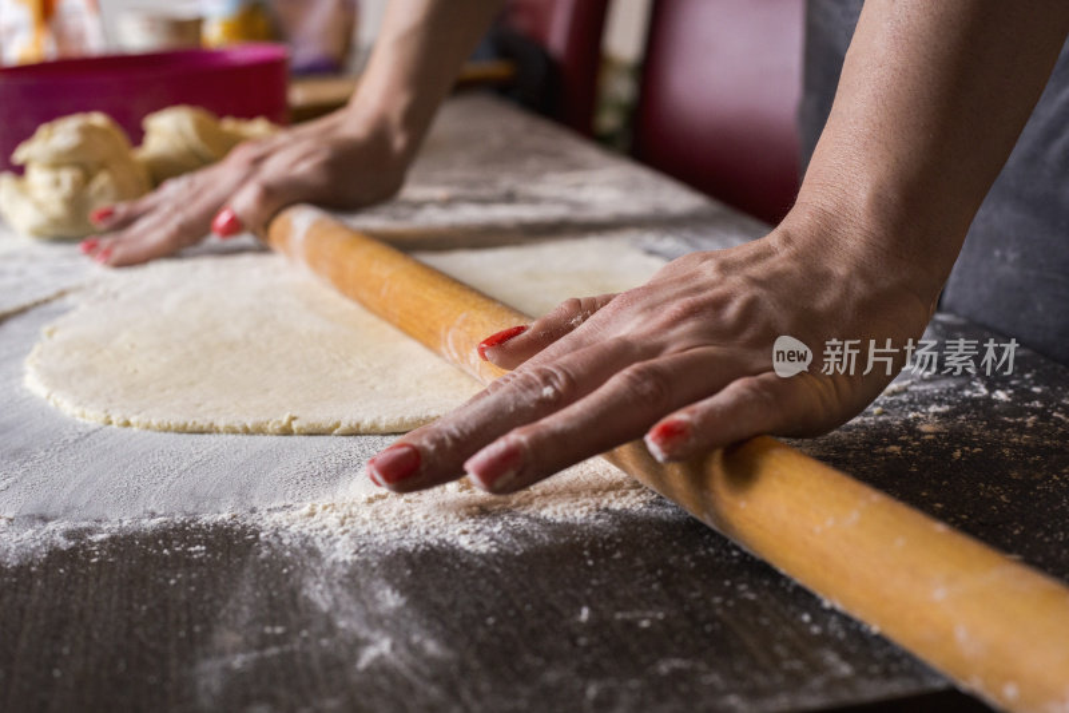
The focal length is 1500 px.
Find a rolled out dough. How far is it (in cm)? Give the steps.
Pixel: (283, 340)
Edge pixels: (27, 377), (658, 265)
Span in the image = √((658 − 27)² + (377 − 265)²) = 641 px
True span ≈ 29.4 cm
Depth = focal length × true span / span in the image = 1500 × 29.4 / 641 = 68.8 cm
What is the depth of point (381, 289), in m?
0.70
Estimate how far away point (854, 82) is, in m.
0.55
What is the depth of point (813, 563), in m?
0.46
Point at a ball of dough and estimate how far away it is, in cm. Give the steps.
Pixel: (191, 139)
Edge pixels: (136, 151), (271, 123)
Span in the image = √((271 − 136)² + (151 − 123)²) = 138 px
True span ≈ 8.9 cm
Depth = focal length × true span / span in the image = 1500 × 8.9 / 138 = 96.7 cm
